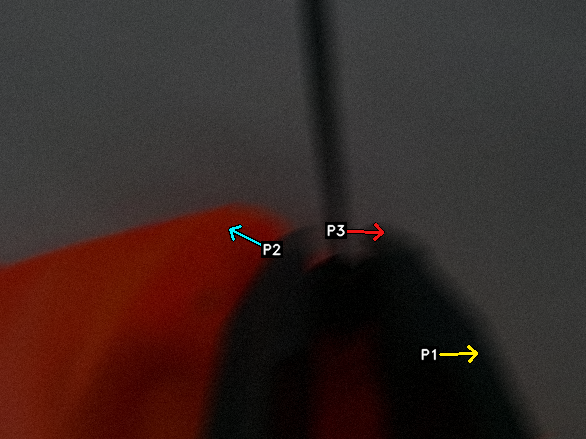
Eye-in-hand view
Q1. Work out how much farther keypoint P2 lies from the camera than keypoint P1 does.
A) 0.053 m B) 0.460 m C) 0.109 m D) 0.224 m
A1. A)

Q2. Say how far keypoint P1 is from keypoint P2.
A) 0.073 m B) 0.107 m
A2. A)

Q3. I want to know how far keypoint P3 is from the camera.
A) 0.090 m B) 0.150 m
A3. A)

